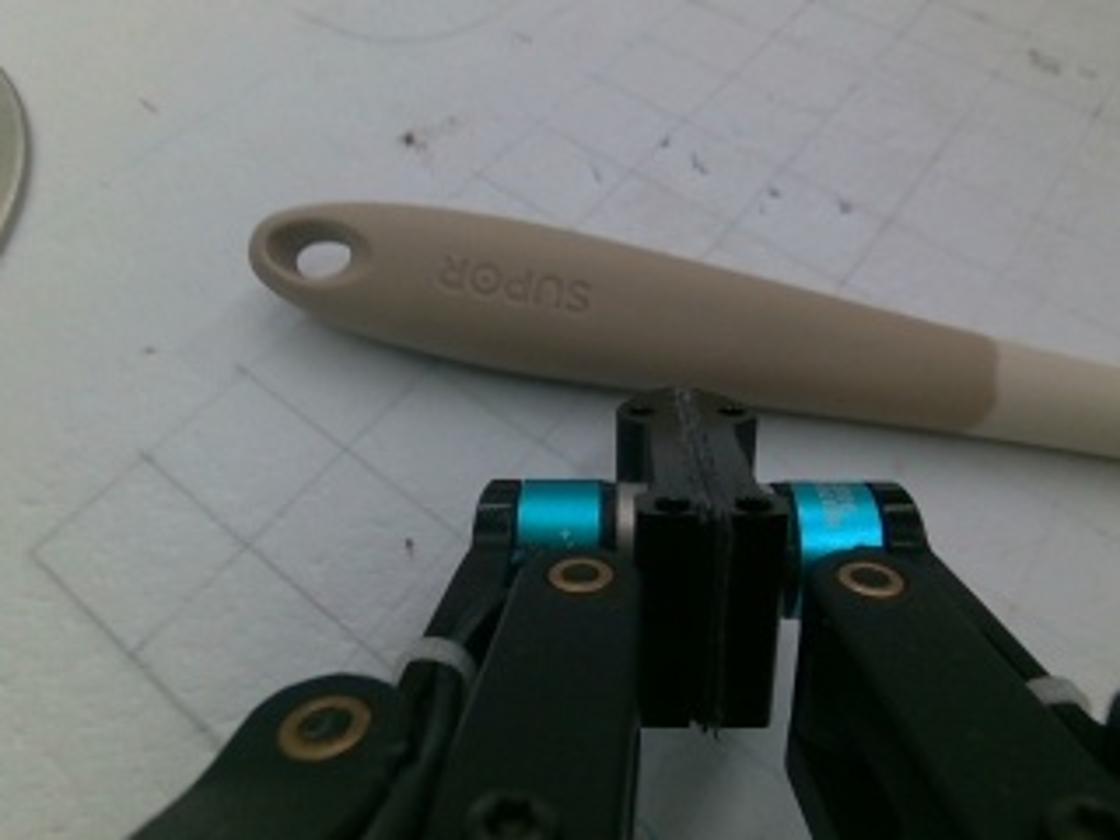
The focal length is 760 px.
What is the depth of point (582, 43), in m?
0.17
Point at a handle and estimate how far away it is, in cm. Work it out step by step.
Position in the image: (484, 288)
Edges: (790, 412), (813, 295)
Size in the image = sqrt((813 - 790)^2 + (412 - 295)^2) = 119 px
True size: about 1.9 cm
Distance = focal length * true size / size in the image = 760 * 1.9 / 119 = 12.1 cm
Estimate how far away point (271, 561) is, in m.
0.11
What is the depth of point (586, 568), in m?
0.07
